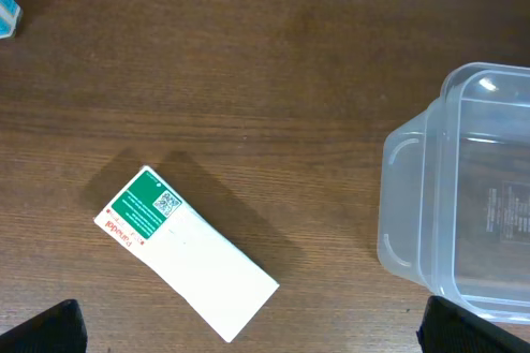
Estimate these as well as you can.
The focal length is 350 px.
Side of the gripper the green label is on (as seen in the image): left
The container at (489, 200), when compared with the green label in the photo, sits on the right.
